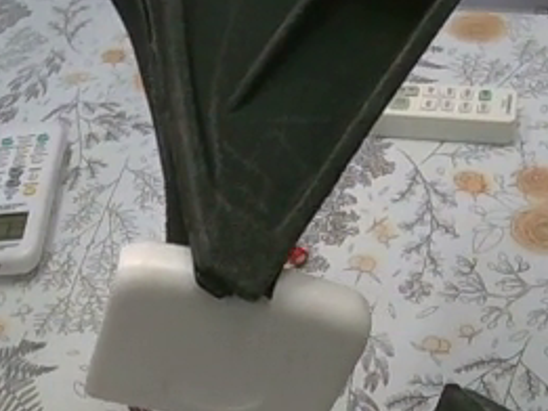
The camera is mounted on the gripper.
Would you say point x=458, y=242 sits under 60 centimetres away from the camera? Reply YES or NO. YES.
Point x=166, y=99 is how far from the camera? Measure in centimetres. 15.4 centimetres.
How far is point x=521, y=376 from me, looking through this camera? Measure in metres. 0.408 metres.
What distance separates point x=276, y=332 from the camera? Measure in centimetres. 14.7 centimetres.
